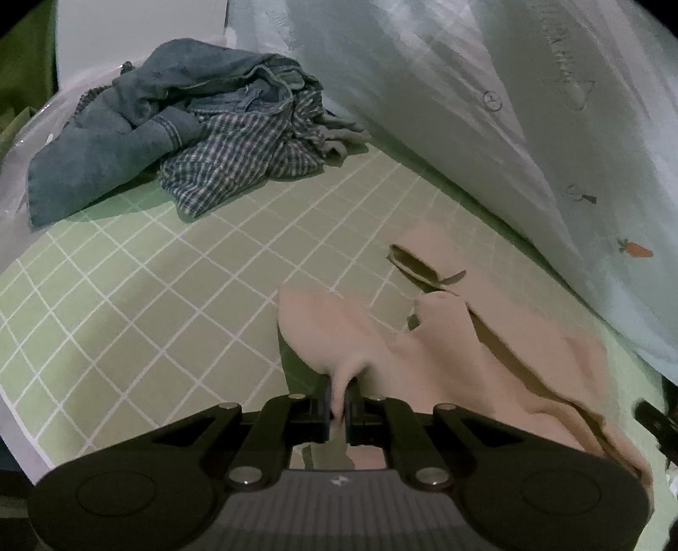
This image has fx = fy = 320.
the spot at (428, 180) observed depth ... 47.0 cm
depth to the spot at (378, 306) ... 29.6 cm
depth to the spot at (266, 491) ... 5.3 cm
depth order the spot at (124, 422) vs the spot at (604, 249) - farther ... The spot at (604, 249)
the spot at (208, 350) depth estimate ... 22.6 cm
